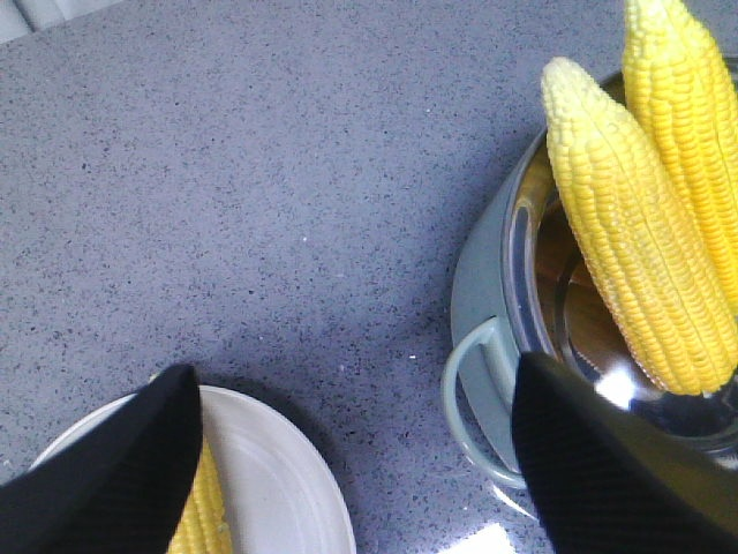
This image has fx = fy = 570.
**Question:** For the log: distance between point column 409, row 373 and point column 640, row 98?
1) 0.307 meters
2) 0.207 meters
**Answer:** 2) 0.207 meters

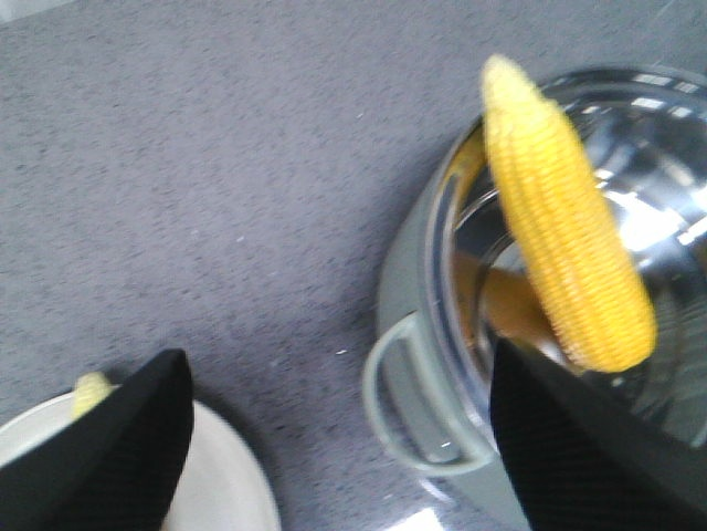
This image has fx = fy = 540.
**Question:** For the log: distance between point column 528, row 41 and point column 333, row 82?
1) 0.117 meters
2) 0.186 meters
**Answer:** 2) 0.186 meters

